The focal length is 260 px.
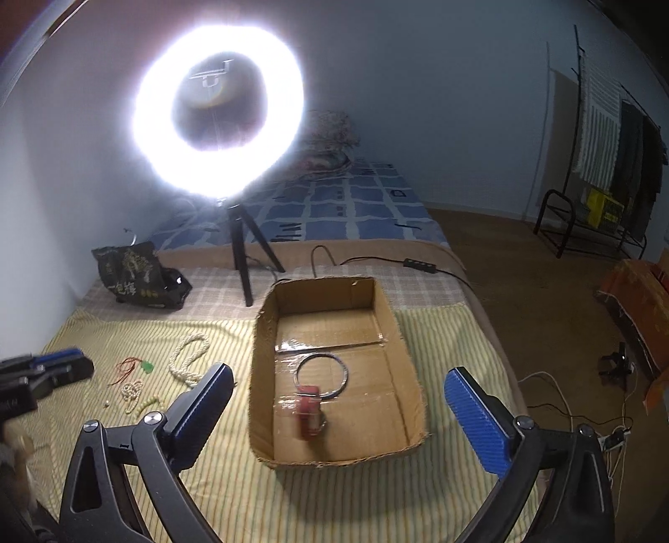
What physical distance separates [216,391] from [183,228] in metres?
0.881

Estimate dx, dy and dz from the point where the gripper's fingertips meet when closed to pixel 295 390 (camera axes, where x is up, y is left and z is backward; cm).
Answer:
(-9.3, 5.3, -18.4)

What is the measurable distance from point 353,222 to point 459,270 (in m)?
0.346

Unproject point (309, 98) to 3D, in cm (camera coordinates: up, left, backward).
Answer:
(114.0, 15.9, -121.4)

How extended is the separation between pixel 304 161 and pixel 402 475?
3.770 feet

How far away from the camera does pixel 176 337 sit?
37.7 cm

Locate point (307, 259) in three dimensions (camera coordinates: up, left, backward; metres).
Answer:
(0.067, 0.061, -0.557)

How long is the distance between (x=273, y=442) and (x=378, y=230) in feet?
1.930

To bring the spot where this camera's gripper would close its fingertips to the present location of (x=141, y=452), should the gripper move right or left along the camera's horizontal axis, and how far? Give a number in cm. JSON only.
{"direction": "left", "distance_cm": 5.7}

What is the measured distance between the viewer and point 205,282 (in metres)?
0.505

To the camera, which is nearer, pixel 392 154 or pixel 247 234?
pixel 247 234

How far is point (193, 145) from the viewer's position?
1.039 feet

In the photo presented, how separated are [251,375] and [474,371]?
0.297 metres

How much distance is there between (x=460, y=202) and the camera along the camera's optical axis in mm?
1634

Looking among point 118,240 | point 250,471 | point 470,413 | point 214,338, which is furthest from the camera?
point 118,240

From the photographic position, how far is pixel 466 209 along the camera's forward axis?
1.661 metres

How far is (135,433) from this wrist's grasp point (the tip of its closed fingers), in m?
0.100

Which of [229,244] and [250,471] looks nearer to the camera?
[250,471]

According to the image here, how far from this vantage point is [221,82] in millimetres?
251

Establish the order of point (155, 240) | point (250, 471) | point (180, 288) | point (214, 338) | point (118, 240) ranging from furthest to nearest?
point (155, 240)
point (118, 240)
point (180, 288)
point (214, 338)
point (250, 471)

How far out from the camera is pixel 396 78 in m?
1.113

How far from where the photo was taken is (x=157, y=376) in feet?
1.048

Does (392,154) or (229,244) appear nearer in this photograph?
(229,244)

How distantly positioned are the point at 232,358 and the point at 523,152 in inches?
82.39

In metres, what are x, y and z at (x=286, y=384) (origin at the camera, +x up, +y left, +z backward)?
(-0.124, 0.065, -0.320)

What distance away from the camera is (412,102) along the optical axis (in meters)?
1.213

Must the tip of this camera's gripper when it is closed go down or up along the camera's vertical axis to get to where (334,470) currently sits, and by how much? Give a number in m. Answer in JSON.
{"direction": "down", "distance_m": 0.162}
